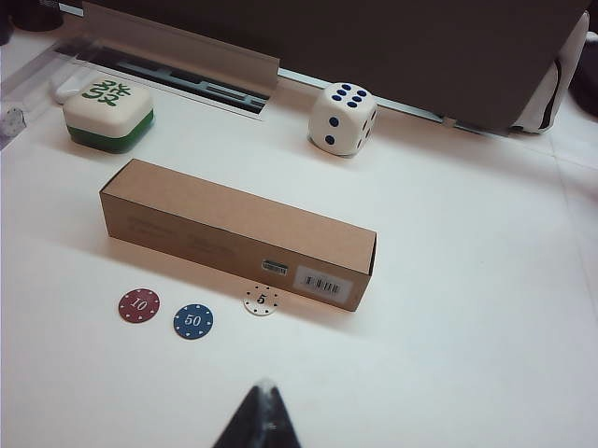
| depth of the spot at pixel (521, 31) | 0.633 m |
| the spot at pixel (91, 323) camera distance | 0.413 m |
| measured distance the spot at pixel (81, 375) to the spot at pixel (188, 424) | 0.106 m |
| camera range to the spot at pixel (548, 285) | 0.554 m |
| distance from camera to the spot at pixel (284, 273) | 0.456 m |
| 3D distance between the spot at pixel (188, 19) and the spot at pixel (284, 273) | 0.548 m |
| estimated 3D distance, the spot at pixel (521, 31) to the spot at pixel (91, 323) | 0.688 m |
